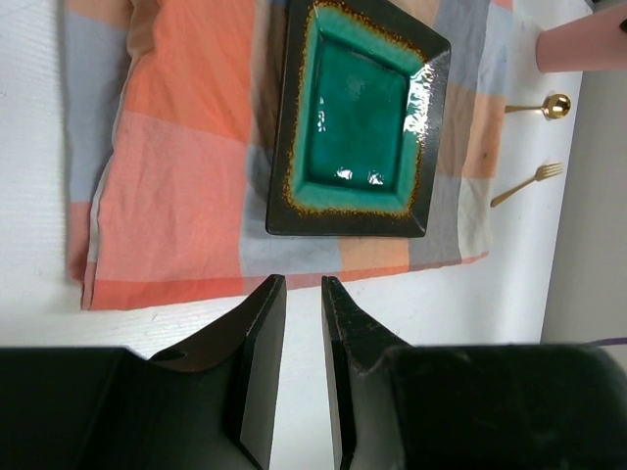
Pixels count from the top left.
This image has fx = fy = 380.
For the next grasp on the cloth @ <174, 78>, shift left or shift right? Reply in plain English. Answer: To grasp the cloth @ <174, 78>, the jaws have to slide left.
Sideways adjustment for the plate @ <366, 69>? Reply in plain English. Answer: Measured left/right from the fingertips, the plate @ <366, 69> sits 5.2 cm right.
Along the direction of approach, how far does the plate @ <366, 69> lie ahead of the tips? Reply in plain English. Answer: The approach-axis offset between the TCP and the plate @ <366, 69> is 25.5 cm.
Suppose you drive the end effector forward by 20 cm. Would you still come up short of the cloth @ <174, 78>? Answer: No
